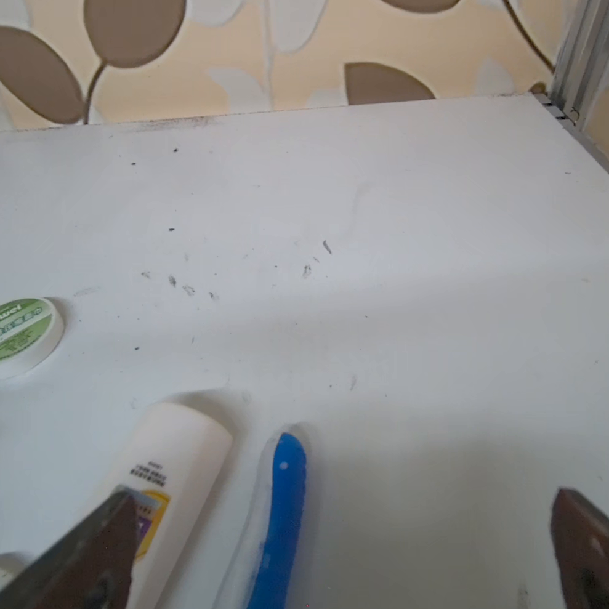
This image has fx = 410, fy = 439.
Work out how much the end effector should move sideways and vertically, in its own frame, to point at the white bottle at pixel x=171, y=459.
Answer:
Left: 73 mm; down: 56 mm
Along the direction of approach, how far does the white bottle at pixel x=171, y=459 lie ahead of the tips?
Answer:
65 mm
